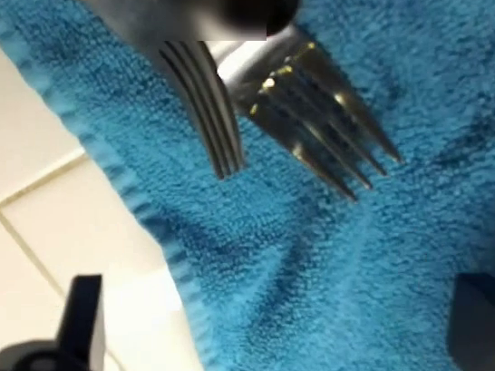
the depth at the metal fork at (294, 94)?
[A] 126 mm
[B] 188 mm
[B] 188 mm
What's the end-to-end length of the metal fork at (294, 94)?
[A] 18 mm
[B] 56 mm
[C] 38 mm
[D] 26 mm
[B] 56 mm
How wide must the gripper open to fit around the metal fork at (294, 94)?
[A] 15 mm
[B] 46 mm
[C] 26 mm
[C] 26 mm
